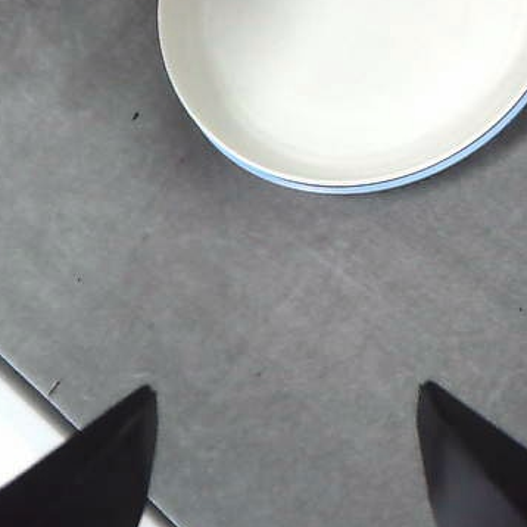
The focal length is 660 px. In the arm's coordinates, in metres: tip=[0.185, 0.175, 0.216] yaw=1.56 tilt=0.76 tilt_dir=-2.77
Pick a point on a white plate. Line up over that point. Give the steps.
White plate: pixel (352, 39)
Where the gripper would land: (424, 443)
Error right in the image: about -0.023 m
Error up in the image: about 0.205 m
Image right, in the arm's axes = (cos(yaw), sin(yaw)) = (cos(1.56), sin(1.56)) = (0.011, 1.000)
Image up, in the arm's axes = (-sin(yaw), cos(yaw)) = (-1.000, 0.011)
Move = error right * image right + error up * image up = -0.023 * (0.011, 1.000) + 0.205 * (-1.000, 0.011) = (-0.205, -0.021) m
Target = tip + move = (0.185, 0.175) + (-0.205, -0.021) = (-0.020, 0.154) m
Length of the move = sqrt((-0.205)^2 + (-0.021)^2) = 0.206 m
Lined up to begin with (within 0.02 m)? 0.206 >= 0.02, so no
